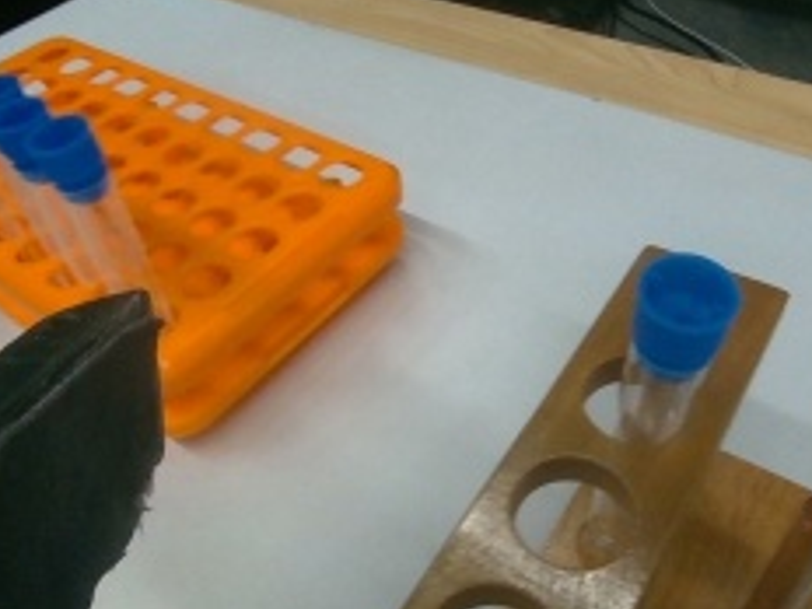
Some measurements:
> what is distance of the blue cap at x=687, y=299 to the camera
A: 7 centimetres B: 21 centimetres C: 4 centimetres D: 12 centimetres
D
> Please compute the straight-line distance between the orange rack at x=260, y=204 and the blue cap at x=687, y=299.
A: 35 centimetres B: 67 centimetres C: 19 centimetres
C
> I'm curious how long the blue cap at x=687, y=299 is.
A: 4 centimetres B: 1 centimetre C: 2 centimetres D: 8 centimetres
C
